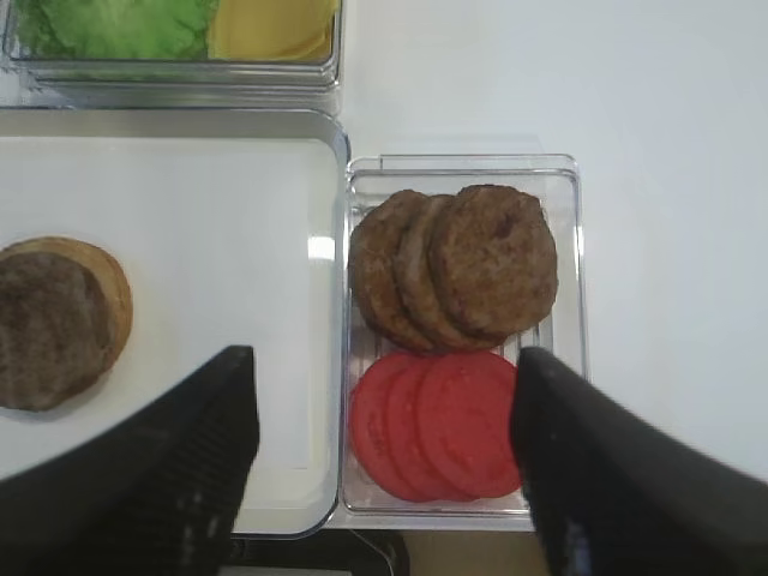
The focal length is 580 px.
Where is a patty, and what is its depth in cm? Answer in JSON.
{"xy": [492, 249], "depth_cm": 32.8}
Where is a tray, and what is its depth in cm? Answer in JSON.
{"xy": [214, 204], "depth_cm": 38.6}
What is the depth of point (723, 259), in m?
0.37
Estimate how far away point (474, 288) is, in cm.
31.5
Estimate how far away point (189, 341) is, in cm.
37.1
